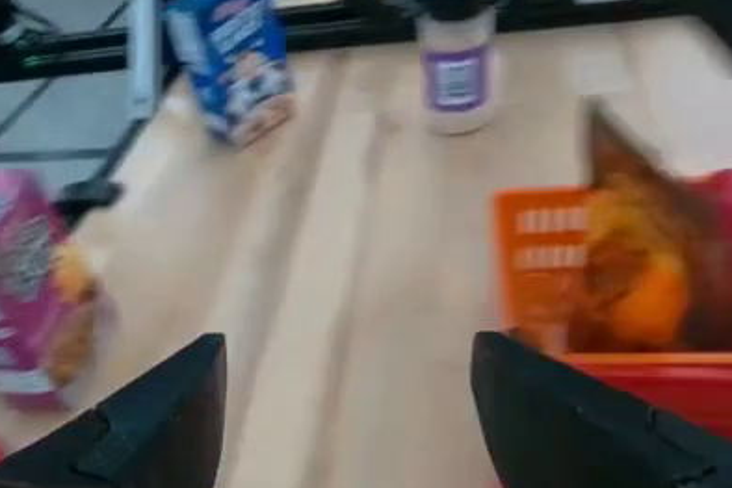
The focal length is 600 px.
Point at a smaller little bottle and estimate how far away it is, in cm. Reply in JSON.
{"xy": [457, 21], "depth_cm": 40.8}
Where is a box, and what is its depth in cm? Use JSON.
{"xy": [222, 21], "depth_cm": 44.7}
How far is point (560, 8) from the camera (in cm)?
53.6
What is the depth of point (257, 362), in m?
0.342
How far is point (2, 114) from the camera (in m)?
2.661
